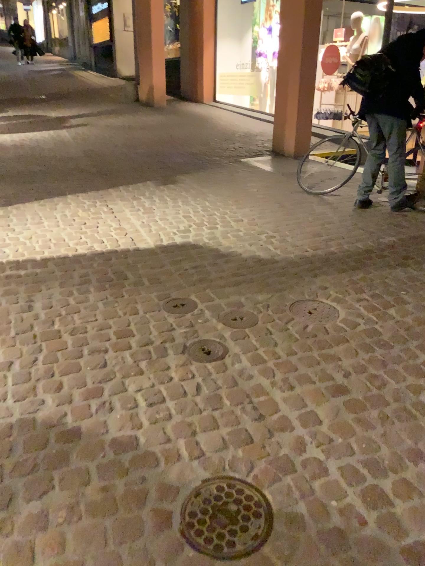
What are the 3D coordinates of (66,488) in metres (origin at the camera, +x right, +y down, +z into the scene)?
(-0.47, 0.68, 1.52)

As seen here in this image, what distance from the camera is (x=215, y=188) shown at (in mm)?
4727

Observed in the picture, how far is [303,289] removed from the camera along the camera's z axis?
9.41 feet

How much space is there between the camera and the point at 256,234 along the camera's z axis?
369cm

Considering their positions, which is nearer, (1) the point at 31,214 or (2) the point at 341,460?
(2) the point at 341,460

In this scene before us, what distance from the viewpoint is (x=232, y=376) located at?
2.09 meters

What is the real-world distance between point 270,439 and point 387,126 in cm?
312

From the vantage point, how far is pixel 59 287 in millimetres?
2793

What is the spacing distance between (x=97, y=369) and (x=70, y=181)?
3139mm

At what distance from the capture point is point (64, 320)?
2.45 metres

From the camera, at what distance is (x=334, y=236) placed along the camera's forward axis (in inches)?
145

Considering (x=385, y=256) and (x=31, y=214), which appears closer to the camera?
(x=385, y=256)

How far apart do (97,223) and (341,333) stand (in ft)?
7.31

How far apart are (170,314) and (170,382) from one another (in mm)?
596

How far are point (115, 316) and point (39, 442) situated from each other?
0.92 metres

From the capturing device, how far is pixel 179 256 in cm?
328

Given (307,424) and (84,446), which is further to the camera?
(307,424)

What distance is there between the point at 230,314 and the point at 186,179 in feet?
8.85

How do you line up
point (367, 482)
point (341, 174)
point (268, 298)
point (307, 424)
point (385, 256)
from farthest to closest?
point (341, 174) → point (385, 256) → point (268, 298) → point (307, 424) → point (367, 482)

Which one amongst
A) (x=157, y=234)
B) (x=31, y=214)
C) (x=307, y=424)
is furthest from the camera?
(x=31, y=214)

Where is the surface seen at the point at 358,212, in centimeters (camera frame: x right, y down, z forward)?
(132, -58, 424)

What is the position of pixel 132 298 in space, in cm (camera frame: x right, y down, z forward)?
(-45, 12, 271)

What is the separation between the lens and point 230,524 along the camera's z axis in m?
1.44
